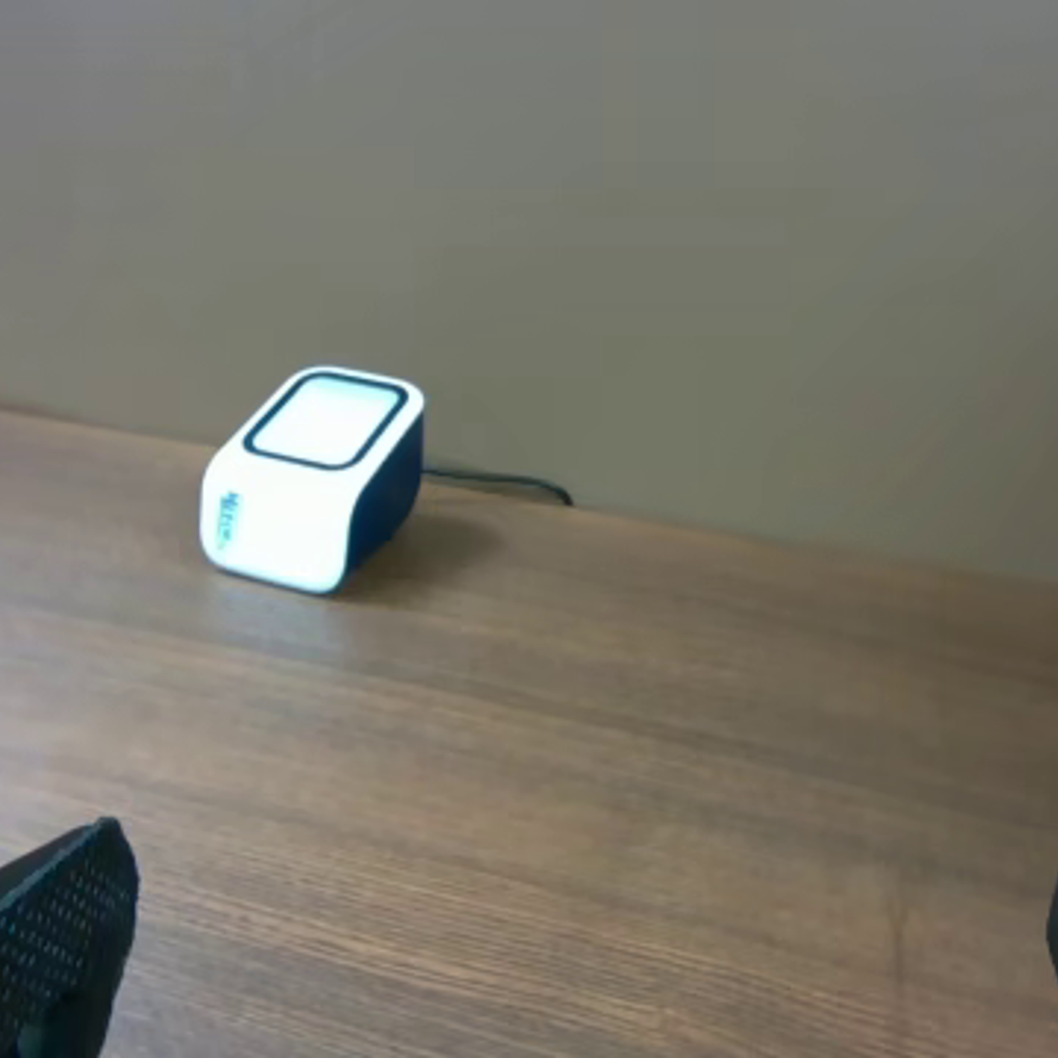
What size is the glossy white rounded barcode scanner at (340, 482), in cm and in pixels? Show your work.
True size ≈ 11.0 cm
Endpoints: (219, 452), (413, 500)
Size in pixels = √((413 - 219)² + (500 - 452)²) = 200 px
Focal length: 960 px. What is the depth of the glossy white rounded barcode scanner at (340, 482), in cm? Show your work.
Depth = focal length × true size / size in pixels = 960 × 11.0 / 200 = 52.8 cm
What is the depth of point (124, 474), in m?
0.63
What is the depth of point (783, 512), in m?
0.63
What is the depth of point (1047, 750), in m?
0.45
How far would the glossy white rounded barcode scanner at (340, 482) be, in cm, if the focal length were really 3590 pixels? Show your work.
Depth = focal length × true size / size in pixels = 3590 × 11.0 / 200 = 197.4 cm
